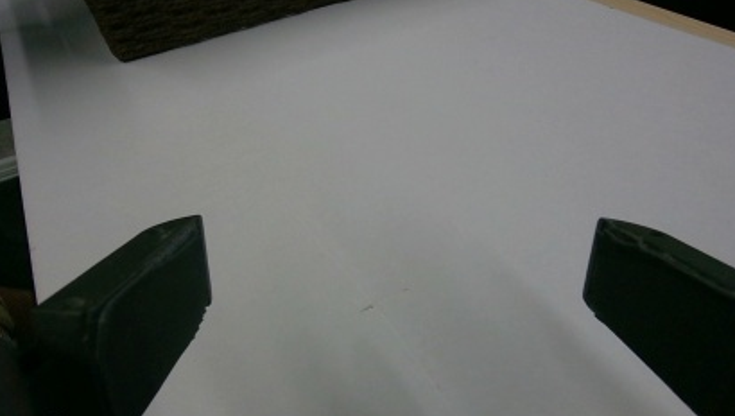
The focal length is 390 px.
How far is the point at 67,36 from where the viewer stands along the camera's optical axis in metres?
0.339

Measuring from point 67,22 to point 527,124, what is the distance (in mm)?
418

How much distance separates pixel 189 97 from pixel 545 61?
274mm

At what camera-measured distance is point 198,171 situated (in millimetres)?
226

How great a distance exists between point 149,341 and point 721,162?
0.984ft

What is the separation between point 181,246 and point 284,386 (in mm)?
95

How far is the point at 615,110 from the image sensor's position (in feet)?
0.867

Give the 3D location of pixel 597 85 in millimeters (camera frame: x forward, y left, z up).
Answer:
(286, -169, 90)

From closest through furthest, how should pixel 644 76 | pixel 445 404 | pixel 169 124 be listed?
pixel 445 404 → pixel 169 124 → pixel 644 76

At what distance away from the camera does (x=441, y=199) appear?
0.690 feet

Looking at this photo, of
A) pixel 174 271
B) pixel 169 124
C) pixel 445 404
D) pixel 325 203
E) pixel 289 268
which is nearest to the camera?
pixel 174 271

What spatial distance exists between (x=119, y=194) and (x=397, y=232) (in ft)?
0.508

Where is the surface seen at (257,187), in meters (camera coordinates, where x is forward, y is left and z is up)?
(0.217, 0.062, 0.012)

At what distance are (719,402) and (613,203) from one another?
16.4 cm

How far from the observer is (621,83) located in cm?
28.7

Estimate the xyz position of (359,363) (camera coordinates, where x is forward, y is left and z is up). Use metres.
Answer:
(0.152, 0.003, -0.061)

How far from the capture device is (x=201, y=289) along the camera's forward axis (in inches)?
3.18

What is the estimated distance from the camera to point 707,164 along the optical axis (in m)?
0.229

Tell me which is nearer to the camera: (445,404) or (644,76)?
(445,404)

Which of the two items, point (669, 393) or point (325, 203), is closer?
point (669, 393)

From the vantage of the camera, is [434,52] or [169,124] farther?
[434,52]

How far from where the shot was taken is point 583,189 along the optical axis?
0.216m

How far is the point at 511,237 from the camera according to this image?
0.193 metres
